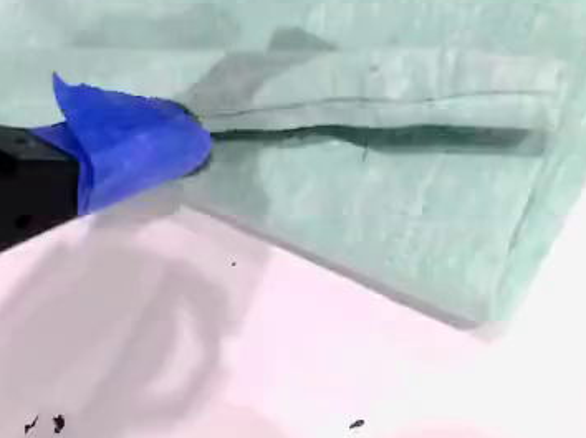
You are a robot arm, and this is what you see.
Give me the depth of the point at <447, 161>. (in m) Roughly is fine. about 0.14 meters
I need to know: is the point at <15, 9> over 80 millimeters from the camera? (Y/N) Y
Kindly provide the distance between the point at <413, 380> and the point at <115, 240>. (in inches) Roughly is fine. about 3 inches
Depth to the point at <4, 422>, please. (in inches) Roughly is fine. about 7 inches
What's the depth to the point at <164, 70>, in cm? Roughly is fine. about 16 centimeters
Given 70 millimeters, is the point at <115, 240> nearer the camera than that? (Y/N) N
